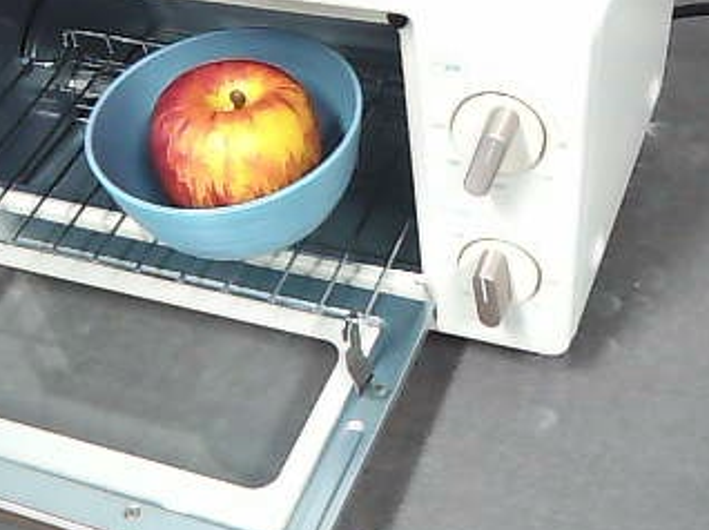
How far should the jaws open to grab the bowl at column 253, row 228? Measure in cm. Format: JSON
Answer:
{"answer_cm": 11.6}
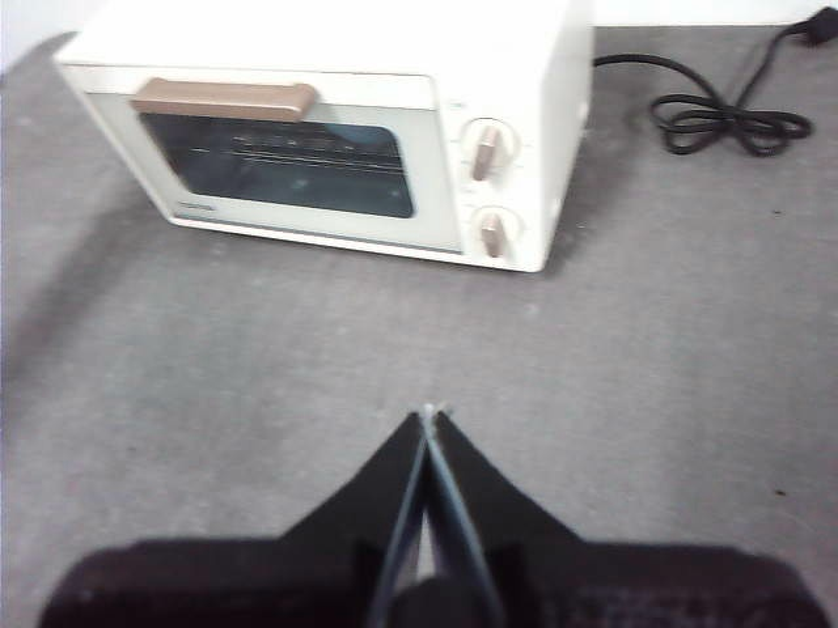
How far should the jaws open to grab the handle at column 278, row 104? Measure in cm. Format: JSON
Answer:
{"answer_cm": 2.3}
